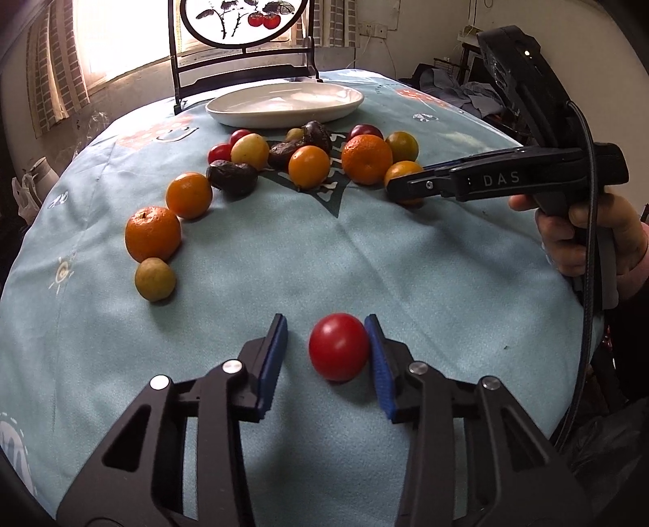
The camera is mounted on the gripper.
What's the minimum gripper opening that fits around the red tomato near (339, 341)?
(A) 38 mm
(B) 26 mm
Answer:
B
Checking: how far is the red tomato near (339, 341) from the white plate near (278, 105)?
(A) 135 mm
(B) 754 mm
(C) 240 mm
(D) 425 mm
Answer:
D
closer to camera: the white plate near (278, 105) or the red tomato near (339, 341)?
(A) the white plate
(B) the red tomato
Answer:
B
